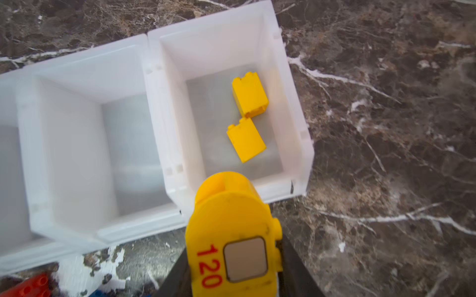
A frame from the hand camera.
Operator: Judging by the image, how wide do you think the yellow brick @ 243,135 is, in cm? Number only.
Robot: 3.3
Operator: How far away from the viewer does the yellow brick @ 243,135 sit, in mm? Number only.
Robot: 196
